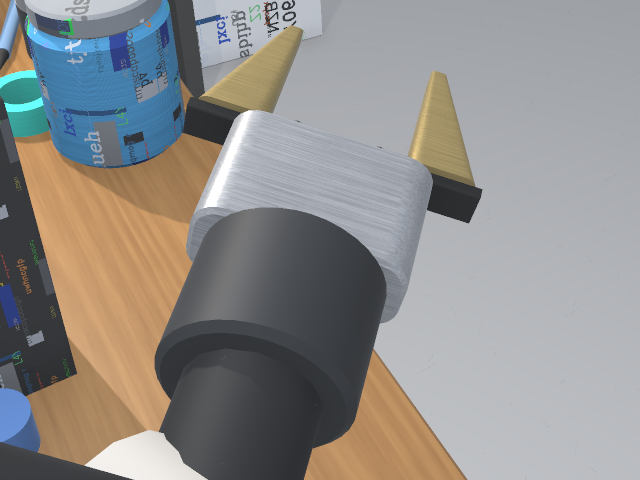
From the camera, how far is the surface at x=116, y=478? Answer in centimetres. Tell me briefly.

The depth of the surface at x=116, y=478 is 32.5 cm.

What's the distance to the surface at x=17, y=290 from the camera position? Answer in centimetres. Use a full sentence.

Along the camera's viewing axis, the surface at x=17, y=290 is 51.4 cm out.

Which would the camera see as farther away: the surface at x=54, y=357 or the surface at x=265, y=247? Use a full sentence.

Of the pair the surface at x=54, y=357 and the surface at x=265, y=247, the one farther out is the surface at x=54, y=357.

